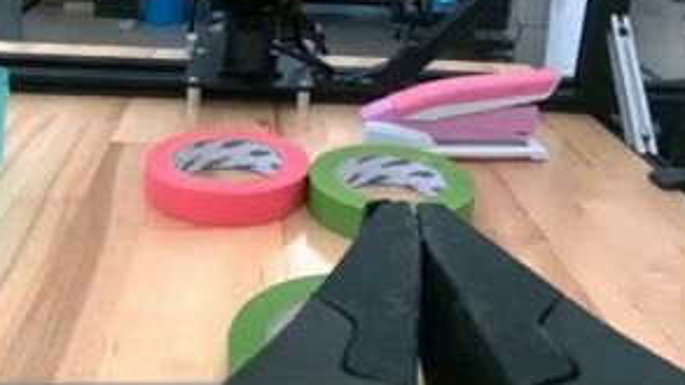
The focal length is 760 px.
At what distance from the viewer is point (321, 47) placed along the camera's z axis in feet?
2.688

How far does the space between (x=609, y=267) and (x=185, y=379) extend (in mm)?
285

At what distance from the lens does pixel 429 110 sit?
0.631 meters

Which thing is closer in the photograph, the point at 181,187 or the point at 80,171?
the point at 181,187

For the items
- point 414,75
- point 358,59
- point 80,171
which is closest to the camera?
point 80,171

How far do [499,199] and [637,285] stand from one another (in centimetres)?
13.1

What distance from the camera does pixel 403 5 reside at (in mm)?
3702

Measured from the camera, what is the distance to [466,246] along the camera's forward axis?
9.0cm

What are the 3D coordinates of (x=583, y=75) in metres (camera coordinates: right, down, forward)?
(0.252, -0.123, 0.781)

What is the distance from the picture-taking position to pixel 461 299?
0.257ft

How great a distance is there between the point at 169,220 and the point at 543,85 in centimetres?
33.7

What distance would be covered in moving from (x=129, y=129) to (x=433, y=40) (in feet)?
1.000

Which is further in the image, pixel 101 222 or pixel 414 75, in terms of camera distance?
pixel 414 75

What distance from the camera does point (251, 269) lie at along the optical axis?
468mm

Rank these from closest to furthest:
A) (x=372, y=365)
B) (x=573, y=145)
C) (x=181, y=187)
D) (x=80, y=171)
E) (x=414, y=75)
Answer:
(x=372, y=365) → (x=181, y=187) → (x=80, y=171) → (x=573, y=145) → (x=414, y=75)

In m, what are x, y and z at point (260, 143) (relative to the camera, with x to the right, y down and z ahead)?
(-0.062, -0.038, 0.577)

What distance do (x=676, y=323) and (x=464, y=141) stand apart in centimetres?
25.6

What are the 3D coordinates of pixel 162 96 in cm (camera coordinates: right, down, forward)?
(-17.7, -9.5, 74.2)

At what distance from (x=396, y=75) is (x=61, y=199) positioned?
1.184 ft

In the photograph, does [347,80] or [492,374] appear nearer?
[492,374]

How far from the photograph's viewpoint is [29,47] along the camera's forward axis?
0.798 m

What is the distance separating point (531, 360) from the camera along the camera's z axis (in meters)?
0.065

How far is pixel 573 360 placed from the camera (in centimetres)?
6.5
